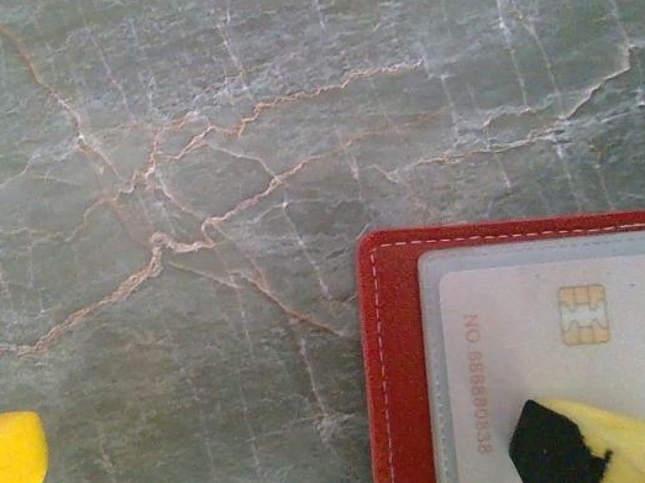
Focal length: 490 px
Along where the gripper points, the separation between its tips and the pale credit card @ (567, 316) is 0.9 centimeters.
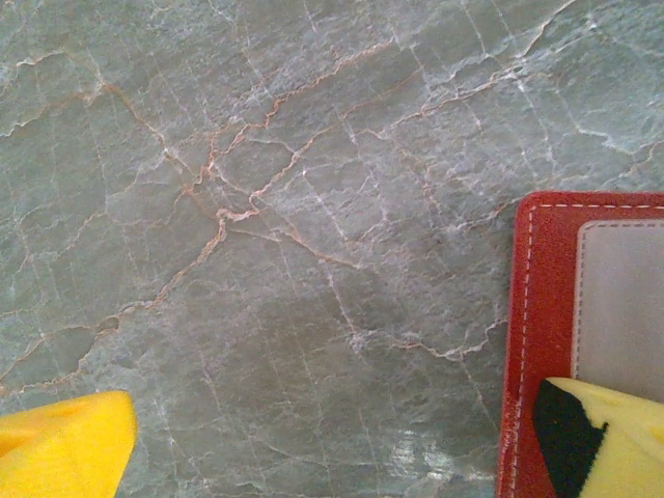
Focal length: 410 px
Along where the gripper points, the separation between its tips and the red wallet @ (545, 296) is 1.3 centimeters.
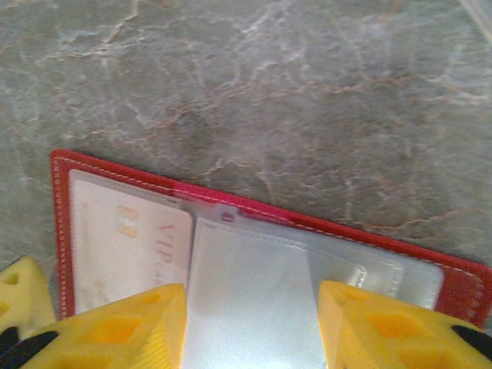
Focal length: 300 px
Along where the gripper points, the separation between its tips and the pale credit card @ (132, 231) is 3.1 centimeters.
